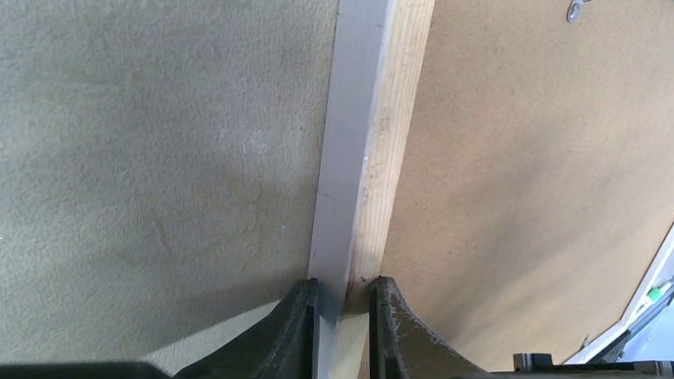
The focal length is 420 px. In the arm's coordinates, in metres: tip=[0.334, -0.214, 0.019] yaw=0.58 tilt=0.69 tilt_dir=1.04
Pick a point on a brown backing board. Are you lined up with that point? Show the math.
Brown backing board: pixel (571, 112)
Spot straight below the gripper: (348, 286)
Gap right in the picture ~ 0.135 m
Gap up in the picture ~ 0.036 m
Picture right, in the arm's axes = (cos(yaw), sin(yaw)) = (cos(0.58), sin(0.58)) = (0.836, 0.548)
Picture up, in the arm's axes = (-sin(yaw), cos(yaw)) = (-0.548, 0.836)
Move = gap right * picture right + gap up * picture up = 0.135 * (0.836, 0.548) + 0.036 * (-0.548, 0.836) = (0.093, 0.104) m
Goal = tip + move = (0.334, -0.214) + (0.093, 0.104) = (0.427, -0.110) m
Length of the move = sqrt(0.093**2 + 0.104**2) = 0.140 m
Lined up (within 0.02 m)? 0.140 >= 0.02, so no
